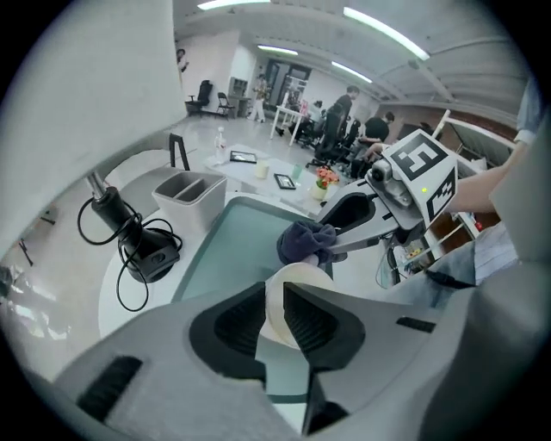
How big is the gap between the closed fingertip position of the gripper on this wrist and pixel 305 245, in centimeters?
5.1

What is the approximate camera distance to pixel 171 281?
0.512ft

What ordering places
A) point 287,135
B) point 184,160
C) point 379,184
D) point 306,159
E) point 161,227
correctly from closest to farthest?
point 379,184 < point 161,227 < point 184,160 < point 306,159 < point 287,135

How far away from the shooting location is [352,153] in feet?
7.376

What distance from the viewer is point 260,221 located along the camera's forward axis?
285 millimetres

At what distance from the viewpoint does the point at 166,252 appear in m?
0.153

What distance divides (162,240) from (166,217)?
62mm

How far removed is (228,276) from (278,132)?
3745mm

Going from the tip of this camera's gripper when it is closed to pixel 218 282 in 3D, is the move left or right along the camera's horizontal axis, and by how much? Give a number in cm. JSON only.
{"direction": "left", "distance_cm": 9.9}

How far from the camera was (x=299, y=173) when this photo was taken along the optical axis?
90.7cm

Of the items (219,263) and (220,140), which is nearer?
(219,263)

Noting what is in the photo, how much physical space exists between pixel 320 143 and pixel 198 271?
7.405 ft

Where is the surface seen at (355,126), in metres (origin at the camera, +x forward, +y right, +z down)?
(2.213, 1.765, -2.066)

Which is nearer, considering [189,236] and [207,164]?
[189,236]

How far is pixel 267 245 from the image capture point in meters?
0.254

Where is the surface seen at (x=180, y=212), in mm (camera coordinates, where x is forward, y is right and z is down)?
(175, -146, -12)

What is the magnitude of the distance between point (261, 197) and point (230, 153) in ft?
2.593

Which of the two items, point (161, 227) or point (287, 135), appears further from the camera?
point (287, 135)

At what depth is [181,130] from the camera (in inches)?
81.68

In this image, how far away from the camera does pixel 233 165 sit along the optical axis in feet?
2.701

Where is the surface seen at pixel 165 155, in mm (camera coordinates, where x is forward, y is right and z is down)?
(1441, -1589, -943)

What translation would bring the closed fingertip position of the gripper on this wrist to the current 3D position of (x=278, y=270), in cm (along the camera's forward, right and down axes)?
(11.8, -0.2, 3.7)

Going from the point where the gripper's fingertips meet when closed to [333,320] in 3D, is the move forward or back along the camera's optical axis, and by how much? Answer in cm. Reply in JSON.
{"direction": "back", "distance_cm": 6.0}

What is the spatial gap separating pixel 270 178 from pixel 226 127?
280.4cm

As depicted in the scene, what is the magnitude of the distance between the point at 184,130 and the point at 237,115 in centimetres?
181.3

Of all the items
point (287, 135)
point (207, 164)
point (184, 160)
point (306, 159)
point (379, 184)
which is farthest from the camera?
point (287, 135)

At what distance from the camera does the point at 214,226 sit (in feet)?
0.773
